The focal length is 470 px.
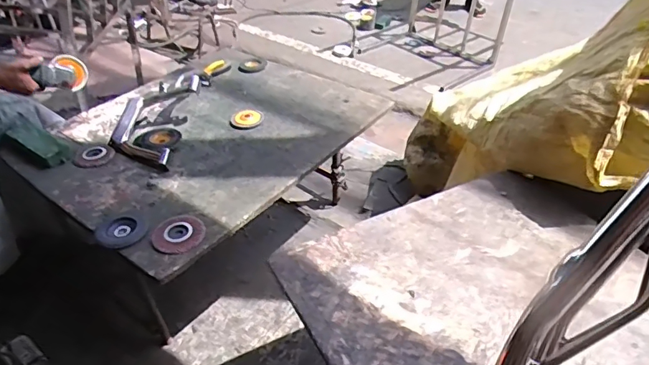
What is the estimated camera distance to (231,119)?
115.9 cm

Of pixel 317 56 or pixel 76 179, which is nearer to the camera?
pixel 76 179

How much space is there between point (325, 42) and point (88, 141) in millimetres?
1932

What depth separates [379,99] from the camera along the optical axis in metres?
1.235

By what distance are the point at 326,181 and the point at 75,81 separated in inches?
31.69

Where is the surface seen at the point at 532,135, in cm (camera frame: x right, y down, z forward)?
(41.5, -9.4, 94.3)

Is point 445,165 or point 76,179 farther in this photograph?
point 445,165

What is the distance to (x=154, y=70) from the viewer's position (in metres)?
2.020

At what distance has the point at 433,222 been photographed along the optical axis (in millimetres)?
866

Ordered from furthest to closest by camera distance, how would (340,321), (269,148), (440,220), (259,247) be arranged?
(259,247), (269,148), (440,220), (340,321)

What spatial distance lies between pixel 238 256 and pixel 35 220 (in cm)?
52.9

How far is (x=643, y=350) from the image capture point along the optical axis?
669 mm

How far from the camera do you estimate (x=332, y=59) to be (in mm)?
2710

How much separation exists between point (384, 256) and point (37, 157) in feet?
2.460

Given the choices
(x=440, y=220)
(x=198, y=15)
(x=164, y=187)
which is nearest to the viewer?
(x=440, y=220)

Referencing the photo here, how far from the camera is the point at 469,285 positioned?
0.769 metres

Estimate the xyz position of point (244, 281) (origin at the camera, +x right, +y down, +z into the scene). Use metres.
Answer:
(-0.221, 0.273, 1.280)

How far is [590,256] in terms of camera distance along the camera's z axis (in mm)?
341

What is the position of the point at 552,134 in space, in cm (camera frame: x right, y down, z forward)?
(43.6, -9.2, 90.5)

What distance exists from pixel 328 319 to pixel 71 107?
72.37 inches

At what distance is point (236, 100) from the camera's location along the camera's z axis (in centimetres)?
124.8

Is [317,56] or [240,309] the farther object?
[317,56]

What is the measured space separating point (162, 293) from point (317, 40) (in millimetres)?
2033
